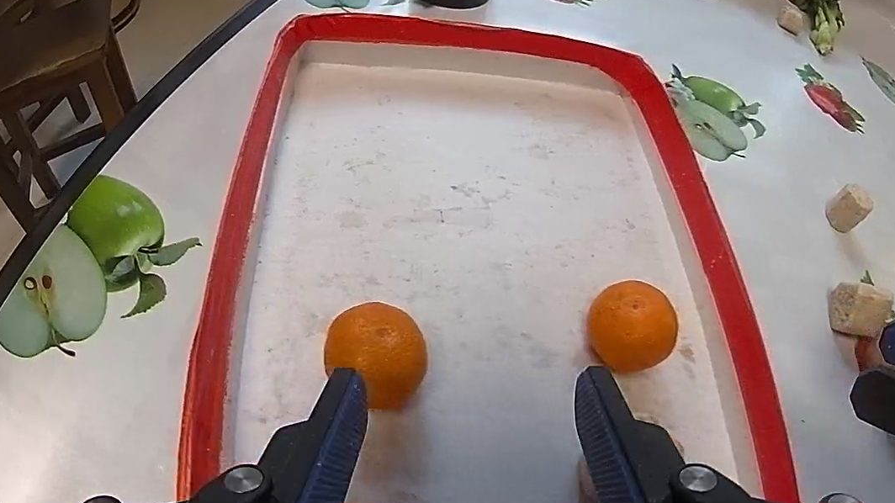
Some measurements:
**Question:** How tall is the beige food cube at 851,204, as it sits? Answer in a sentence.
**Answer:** It stands 2.6 cm high.

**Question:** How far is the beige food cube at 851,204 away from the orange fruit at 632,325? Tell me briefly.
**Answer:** Estimated: 20.2 cm.

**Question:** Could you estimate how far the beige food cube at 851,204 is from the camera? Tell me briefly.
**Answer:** Approximately 25.8 cm.

